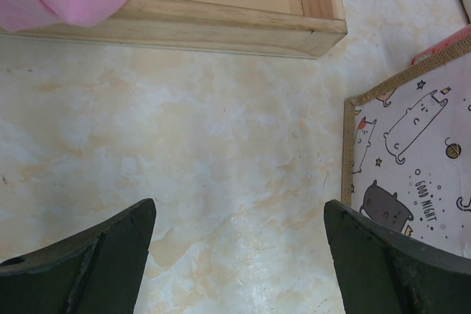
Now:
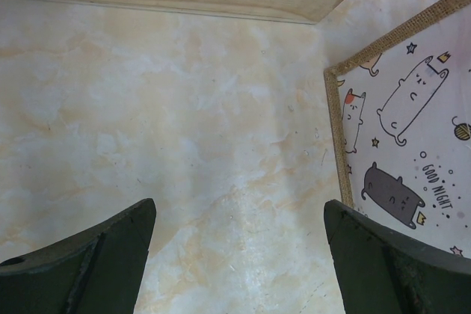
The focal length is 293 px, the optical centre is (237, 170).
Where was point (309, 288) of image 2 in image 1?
[313, 304]
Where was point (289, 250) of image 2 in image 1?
[294, 267]
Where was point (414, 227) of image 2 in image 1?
hidden
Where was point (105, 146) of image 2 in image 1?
[127, 167]
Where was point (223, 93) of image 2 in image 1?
[233, 121]
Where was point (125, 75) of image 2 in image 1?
[147, 106]
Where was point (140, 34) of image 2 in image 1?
[161, 70]
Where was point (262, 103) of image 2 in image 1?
[268, 130]
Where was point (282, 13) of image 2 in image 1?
[287, 50]
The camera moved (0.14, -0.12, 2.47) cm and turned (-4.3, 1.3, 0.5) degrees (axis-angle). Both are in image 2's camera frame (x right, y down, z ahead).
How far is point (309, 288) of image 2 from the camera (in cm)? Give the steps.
Match in image 1: (313, 304)
Lens distortion: small
With the camera's turn undone = (313, 304) rotated by (4.3, -1.3, -0.5) degrees = (305, 277)
Parallax in y = 277 − 288 = -11 px
Pixels from centre = 277 − 170 = 107 px
Depth = (focal length × move down − pixels from centre × move ahead) ÷ parallax = (293 × (-0.12) − 107 × 2.47) ÷ (-11) = (-35.16 − 264.29) ÷ (-11) = -299.45 ÷ (-11) = 27.2 cm
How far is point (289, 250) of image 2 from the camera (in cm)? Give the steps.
Match in image 1: (294, 267)
Lens distortion: small
With the camera's turn undone = (294, 267) rotated by (4.3, -1.3, -0.5) degrees = (287, 242)
Parallax in y = 242 − 250 = -8 px, too small to triangulate
Depth ≈ 27.7 cm
